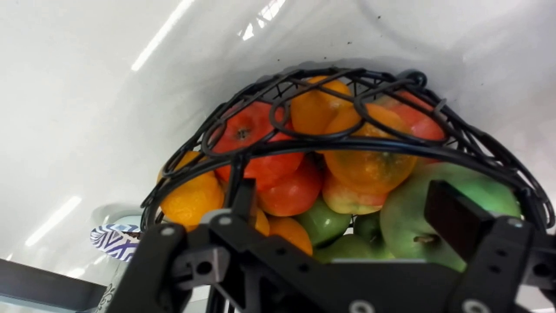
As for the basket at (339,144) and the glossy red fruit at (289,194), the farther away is the glossy red fruit.
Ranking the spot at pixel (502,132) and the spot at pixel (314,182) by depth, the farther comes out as the spot at pixel (502,132).
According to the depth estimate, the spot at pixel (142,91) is 27.3 centimetres from the camera.
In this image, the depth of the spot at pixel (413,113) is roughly 20.3 centimetres.
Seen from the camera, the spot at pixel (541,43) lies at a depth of 21.4 centimetres.
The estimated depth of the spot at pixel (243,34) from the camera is 22.4 centimetres.
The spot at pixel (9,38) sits 23.9 centimetres from the camera.
